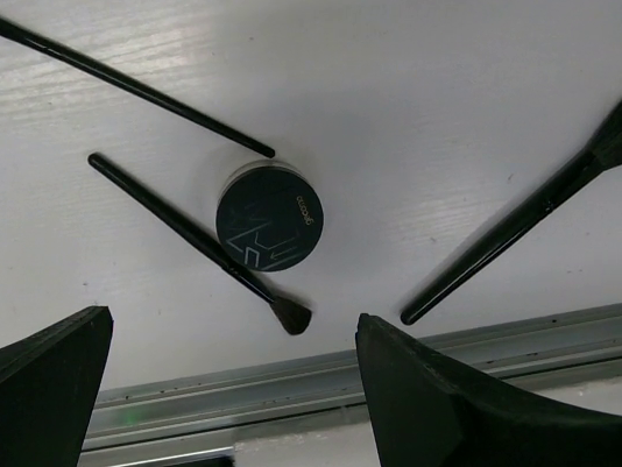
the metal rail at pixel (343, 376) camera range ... 0.363 meters
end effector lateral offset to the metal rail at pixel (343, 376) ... 0.080 meters right
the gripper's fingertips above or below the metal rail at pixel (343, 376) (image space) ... above
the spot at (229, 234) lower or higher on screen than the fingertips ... higher
